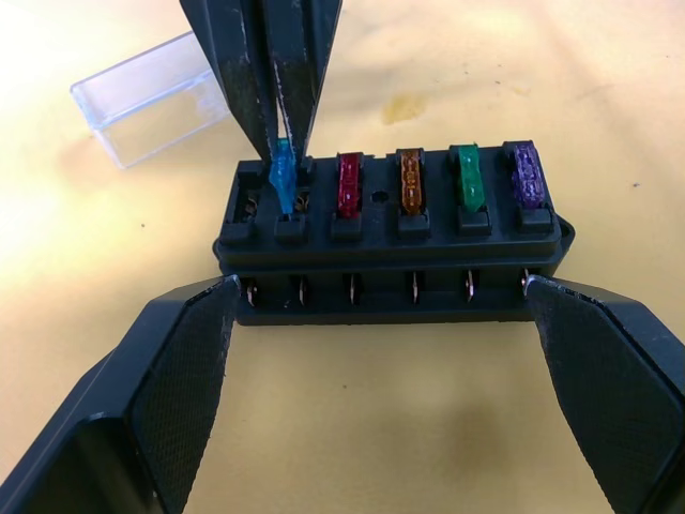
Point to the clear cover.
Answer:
(151, 96)

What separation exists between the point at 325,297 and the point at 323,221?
0.024 metres

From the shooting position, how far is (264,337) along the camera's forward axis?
136 mm

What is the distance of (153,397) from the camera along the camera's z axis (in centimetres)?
6.1

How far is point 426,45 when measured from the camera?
211 millimetres

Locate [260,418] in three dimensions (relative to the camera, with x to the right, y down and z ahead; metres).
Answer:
(-0.023, 0.046, 0.119)

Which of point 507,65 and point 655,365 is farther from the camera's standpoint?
point 507,65

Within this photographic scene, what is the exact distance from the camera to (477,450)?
4.15 inches

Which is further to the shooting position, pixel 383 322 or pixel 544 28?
pixel 544 28

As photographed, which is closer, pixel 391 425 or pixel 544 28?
pixel 391 425

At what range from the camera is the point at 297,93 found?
100mm

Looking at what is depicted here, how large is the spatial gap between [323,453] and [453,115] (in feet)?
0.469

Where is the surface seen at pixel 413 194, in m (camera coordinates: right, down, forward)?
(0.020, -0.017, 0.122)

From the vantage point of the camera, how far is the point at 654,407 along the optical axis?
0.060m

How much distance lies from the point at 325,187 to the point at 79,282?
0.098 meters

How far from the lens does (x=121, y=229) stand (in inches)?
6.47

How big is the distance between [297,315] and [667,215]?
12.8cm

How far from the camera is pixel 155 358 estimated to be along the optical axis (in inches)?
2.48
